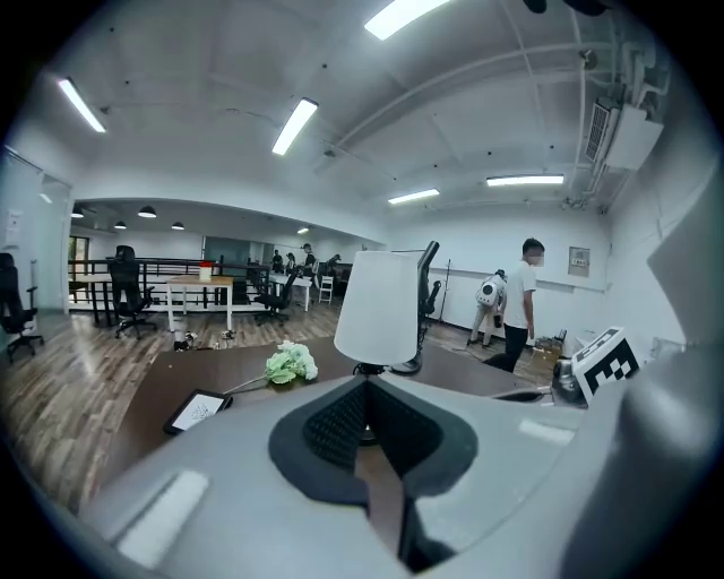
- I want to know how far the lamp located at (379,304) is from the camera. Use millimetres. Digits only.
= 251
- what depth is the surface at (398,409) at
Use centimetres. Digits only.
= 7.6
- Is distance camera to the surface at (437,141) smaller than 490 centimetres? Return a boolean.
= True
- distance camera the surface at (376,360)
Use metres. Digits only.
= 0.243
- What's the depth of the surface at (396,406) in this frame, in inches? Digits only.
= 3.1
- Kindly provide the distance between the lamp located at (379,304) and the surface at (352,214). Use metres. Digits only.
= 4.690
